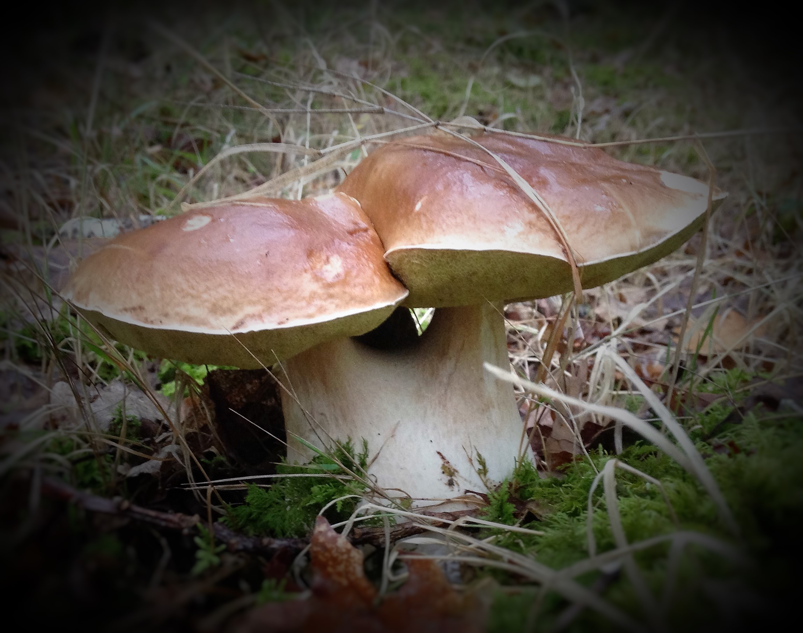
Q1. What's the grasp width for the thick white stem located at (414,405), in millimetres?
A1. about 82mm

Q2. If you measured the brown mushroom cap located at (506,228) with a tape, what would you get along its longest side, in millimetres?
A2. about 105mm

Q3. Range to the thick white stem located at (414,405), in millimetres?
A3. about 217mm

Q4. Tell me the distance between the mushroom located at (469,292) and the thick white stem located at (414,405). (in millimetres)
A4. about 51mm

